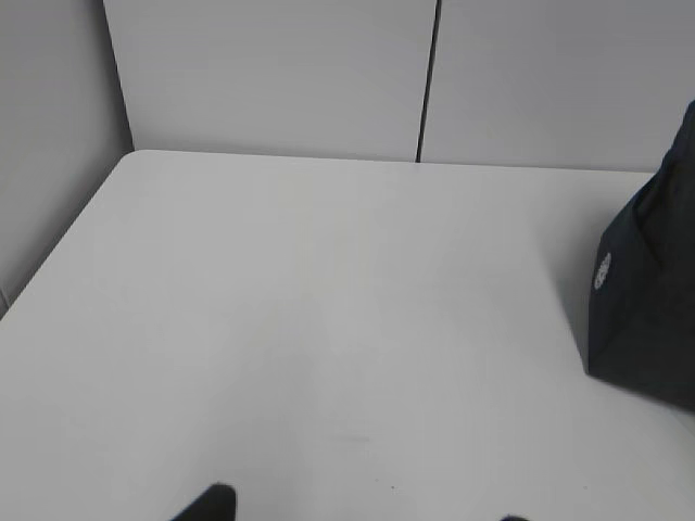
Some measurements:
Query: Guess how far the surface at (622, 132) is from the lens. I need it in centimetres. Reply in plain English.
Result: From where the picture was taken, the surface at (622, 132) is about 62.0 cm away.
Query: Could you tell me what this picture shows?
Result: A mostly empty white tabletop with pale grey panels behind it, a dark fabric bag-like item with a small round light emblem at the right edge, and two dark gripper tips at the bottom.
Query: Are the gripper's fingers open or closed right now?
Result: Open
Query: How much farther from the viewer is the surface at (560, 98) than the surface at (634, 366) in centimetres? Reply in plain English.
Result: The front-to-back separation from the surface at (634, 366) back to the surface at (560, 98) is 21.8 cm.
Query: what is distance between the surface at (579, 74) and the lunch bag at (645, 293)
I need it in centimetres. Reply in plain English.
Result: Straight-line distance, the surface at (579, 74) to the lunch bag at (645, 293): 32.0 cm.
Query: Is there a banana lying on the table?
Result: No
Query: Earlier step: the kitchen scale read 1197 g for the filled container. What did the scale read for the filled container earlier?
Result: 1197 g
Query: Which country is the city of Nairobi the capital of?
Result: Kenya
